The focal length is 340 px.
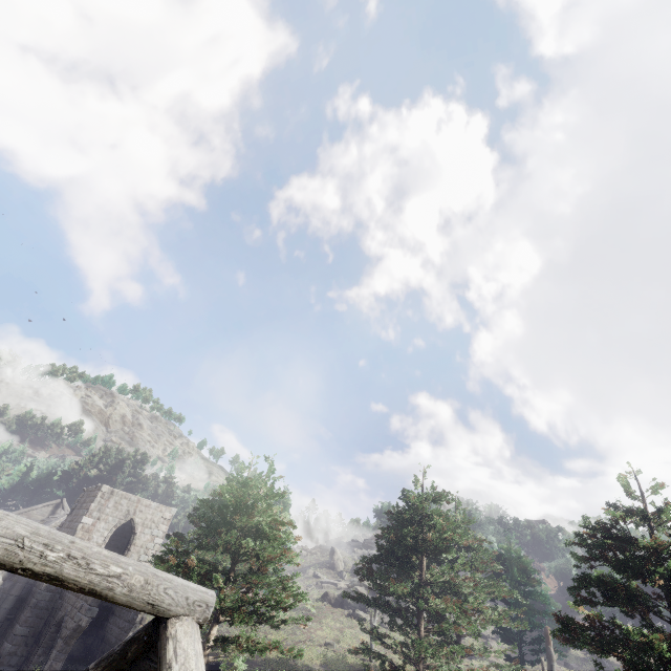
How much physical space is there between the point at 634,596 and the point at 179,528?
221ft

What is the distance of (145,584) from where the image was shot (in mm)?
4160

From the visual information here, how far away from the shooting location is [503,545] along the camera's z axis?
2789 centimetres

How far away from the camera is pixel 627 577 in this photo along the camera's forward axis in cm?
1156

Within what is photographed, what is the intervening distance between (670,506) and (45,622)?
32053 mm

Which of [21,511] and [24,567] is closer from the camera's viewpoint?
[24,567]

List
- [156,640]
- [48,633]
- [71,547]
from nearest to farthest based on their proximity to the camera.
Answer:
[71,547], [156,640], [48,633]

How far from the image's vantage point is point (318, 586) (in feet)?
187

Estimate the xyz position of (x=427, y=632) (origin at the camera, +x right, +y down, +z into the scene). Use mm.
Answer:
(4866, 15767, 17797)

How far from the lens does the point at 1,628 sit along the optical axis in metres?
20.6

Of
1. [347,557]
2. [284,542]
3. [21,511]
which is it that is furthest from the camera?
[347,557]

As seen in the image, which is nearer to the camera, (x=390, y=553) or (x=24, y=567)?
(x=24, y=567)

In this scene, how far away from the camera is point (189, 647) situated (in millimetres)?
3977

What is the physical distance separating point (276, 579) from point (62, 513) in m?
34.5

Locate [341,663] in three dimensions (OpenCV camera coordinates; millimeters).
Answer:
(412, 23392, 23953)

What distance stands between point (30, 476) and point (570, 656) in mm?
82417

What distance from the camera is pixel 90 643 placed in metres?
21.4

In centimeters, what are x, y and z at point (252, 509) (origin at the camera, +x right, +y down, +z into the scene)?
(-330, 688, 1330)

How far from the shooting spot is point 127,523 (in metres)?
29.2

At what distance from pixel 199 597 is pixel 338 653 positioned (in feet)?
97.0

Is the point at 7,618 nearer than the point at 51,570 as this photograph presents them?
No

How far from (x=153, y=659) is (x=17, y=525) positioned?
7.59 ft

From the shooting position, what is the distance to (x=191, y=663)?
12.5ft
